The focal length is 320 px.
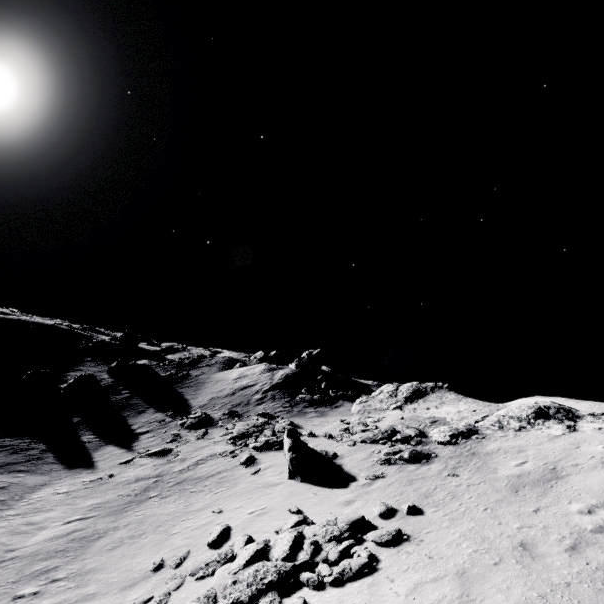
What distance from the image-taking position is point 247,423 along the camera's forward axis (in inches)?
1062

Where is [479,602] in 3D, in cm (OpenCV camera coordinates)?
(400, 682, 708)

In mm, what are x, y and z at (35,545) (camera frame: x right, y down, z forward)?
(-11743, 10860, 14349)

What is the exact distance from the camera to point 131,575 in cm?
1194

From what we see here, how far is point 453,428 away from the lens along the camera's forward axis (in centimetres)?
1995

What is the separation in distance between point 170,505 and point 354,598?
12.6 metres

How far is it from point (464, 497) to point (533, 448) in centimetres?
664

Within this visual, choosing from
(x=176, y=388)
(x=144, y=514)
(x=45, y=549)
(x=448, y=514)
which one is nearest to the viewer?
(x=448, y=514)

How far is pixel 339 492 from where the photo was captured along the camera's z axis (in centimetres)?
1483

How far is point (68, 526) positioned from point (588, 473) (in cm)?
2341

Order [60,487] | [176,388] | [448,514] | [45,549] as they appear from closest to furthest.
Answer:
1. [448,514]
2. [45,549]
3. [60,487]
4. [176,388]

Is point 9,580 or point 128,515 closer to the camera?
point 9,580

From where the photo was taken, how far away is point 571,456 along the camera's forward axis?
14.2 meters

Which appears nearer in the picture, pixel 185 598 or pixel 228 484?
pixel 185 598

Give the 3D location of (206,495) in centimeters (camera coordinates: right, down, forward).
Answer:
(-525, 1083, 1775)

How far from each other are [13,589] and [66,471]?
40.6 ft

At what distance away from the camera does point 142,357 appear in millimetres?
52788

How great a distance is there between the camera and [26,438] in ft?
86.4

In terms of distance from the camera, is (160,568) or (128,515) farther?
(128,515)

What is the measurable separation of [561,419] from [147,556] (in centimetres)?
2268

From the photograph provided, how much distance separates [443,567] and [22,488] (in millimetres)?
23953

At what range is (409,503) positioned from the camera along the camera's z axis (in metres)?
12.2

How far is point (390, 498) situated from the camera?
13.3m
